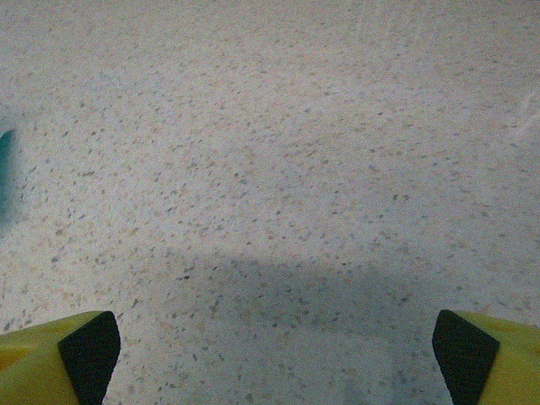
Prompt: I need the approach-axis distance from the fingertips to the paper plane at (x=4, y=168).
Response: 137 mm.

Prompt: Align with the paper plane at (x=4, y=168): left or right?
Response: Left.

